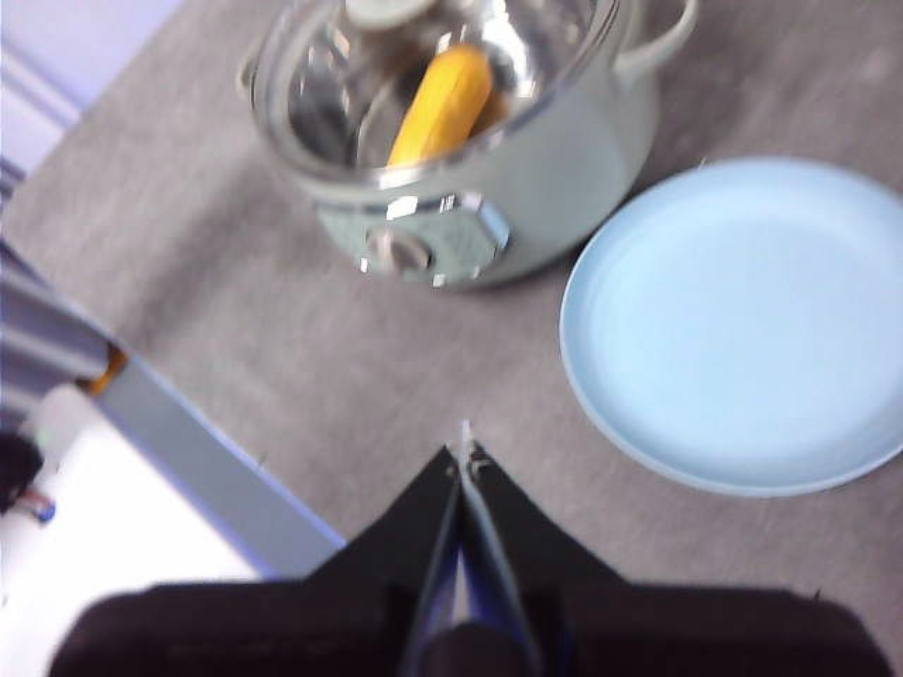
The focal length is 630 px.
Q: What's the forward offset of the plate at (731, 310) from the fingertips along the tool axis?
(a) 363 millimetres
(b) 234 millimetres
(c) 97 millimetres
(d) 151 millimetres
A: (b) 234 millimetres
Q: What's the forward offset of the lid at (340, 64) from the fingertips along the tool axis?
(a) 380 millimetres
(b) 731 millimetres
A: (a) 380 millimetres
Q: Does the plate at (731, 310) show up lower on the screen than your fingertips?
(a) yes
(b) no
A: (b) no
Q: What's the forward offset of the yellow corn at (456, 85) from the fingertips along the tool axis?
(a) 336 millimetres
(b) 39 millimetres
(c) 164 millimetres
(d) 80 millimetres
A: (a) 336 millimetres
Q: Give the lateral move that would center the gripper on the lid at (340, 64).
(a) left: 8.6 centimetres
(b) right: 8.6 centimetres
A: (a) left: 8.6 centimetres
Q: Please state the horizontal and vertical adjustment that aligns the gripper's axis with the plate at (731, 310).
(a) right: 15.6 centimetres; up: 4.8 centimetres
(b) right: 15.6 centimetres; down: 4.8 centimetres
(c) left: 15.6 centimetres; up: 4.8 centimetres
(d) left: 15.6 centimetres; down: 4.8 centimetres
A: (b) right: 15.6 centimetres; down: 4.8 centimetres
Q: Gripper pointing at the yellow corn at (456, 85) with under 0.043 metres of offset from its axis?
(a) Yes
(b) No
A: (b) No
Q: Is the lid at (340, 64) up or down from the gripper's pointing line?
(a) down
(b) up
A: (b) up
